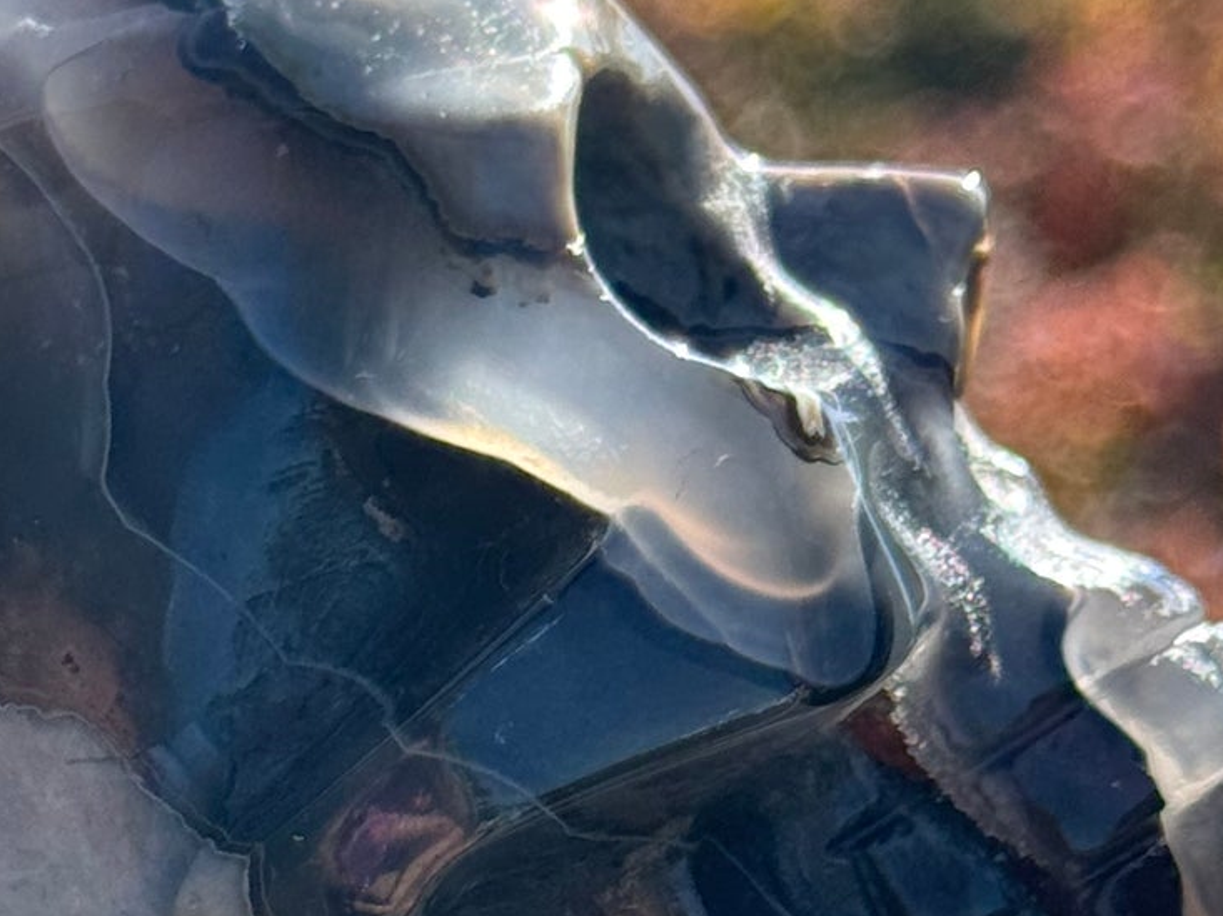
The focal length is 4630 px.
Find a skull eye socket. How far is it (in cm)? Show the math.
Location: (673, 224)
Endpoints: (589, 82), (746, 349)
Span in pixels = √((746 − 589)² + (349 − 82)²) = 310 px
Actual span ≈ 1.3 cm
Depth = focal length × actual span / span in pixels = 4630 × 1.3 / 310 = 19.4 cm
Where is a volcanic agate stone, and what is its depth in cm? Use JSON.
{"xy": [202, 759], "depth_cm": 18.3}
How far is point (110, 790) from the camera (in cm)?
18.3
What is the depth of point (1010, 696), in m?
0.20
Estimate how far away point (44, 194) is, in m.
0.18
